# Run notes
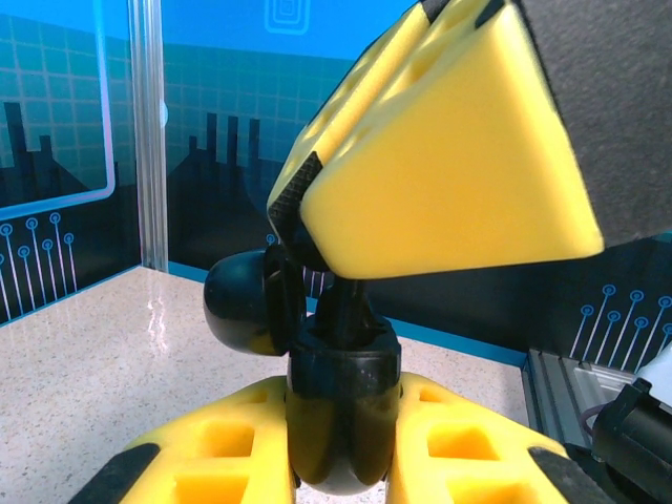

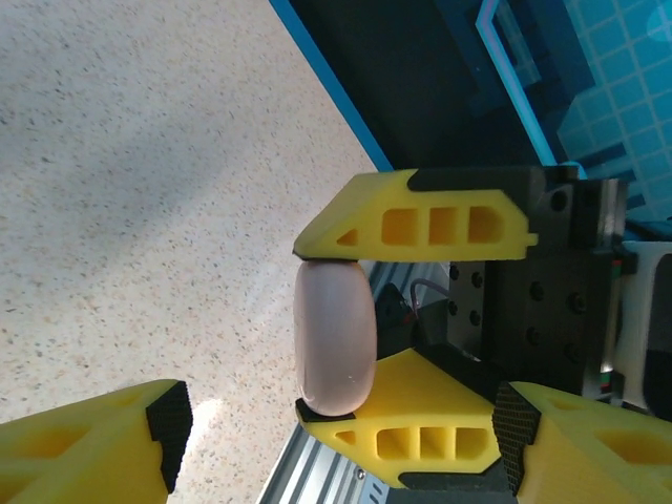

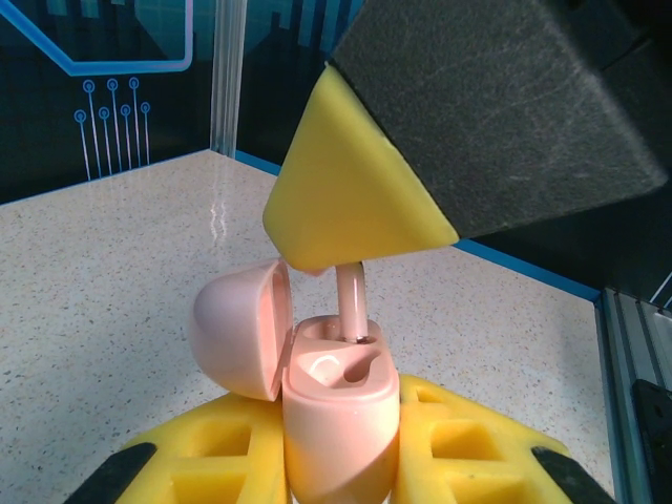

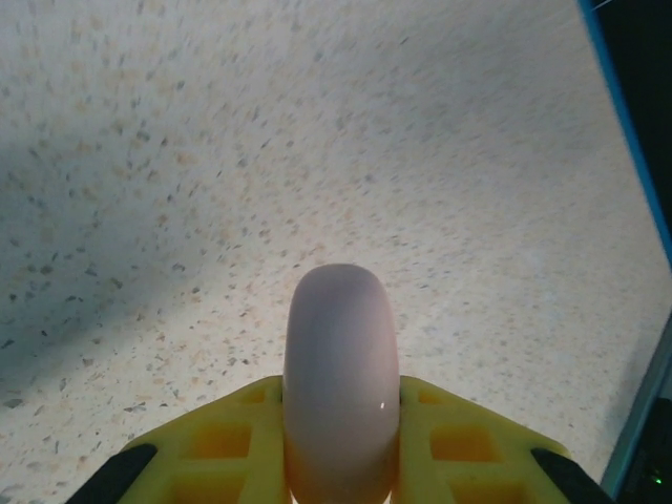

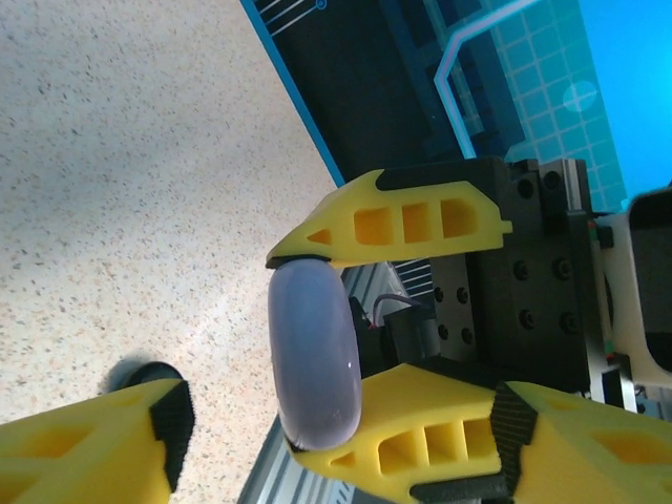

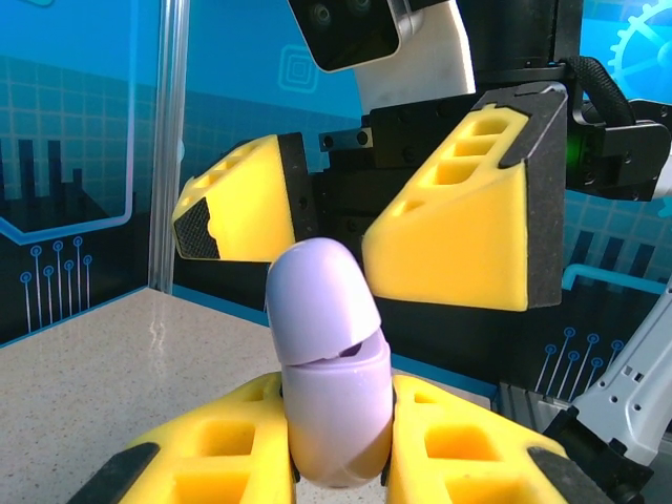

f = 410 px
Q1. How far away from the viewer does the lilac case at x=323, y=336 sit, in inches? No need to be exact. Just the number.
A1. 3

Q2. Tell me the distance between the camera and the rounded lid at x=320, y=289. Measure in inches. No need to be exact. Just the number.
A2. 3

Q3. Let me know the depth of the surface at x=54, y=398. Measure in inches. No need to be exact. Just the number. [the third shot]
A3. 12

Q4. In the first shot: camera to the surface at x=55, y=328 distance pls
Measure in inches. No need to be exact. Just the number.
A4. 23

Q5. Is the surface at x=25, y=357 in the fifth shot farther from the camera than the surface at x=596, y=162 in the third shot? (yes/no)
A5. yes

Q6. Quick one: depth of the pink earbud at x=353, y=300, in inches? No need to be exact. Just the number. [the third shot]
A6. 3

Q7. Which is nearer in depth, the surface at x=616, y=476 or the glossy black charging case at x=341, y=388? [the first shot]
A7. glossy black charging case at x=341, y=388

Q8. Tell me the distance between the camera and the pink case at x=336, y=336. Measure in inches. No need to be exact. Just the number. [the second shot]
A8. 4

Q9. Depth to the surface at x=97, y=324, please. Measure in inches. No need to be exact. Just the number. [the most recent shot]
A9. 27

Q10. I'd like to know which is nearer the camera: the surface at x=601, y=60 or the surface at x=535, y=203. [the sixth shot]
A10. surface at x=535, y=203

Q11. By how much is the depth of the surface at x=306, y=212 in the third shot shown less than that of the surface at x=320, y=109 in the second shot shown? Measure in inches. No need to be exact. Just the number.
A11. 19

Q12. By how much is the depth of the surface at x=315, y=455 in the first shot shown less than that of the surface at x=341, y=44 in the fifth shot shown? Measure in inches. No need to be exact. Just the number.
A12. 22

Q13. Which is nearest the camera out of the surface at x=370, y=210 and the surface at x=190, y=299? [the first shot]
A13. surface at x=370, y=210

